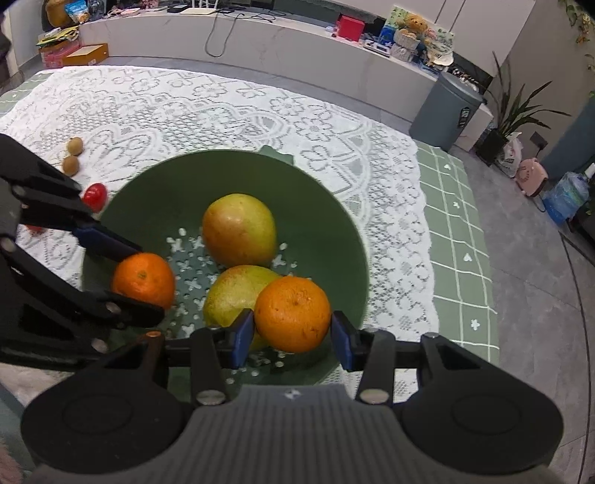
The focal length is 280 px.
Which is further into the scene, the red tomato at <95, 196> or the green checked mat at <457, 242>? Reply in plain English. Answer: That's the green checked mat.
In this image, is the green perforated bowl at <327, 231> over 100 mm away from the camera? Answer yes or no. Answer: Yes
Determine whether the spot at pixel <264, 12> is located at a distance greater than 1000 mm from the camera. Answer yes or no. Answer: Yes
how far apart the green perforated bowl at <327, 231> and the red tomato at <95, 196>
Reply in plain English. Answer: Somewhere around 237 mm.
